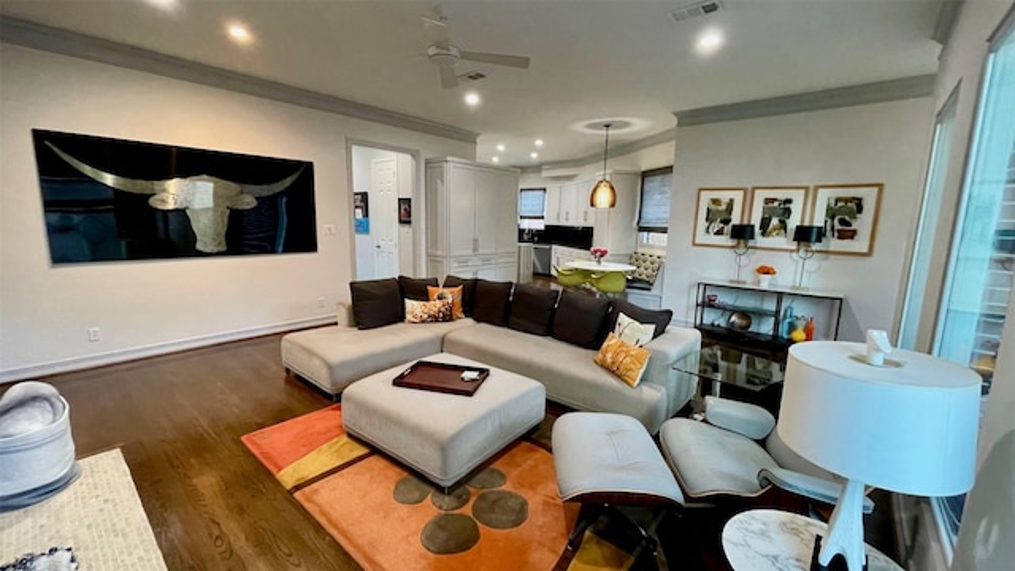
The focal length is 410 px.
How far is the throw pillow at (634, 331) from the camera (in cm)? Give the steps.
Endpoints: (615, 324), (653, 338)
Actual span ≈ 29.1 cm
Span in pixels = √((653 − 615)² + (338 − 324)²) = 40 px
Distance from the camera = focal length × actual span ÷ span in pixels = 410 × 29.1 ÷ 40 = 298.3 cm
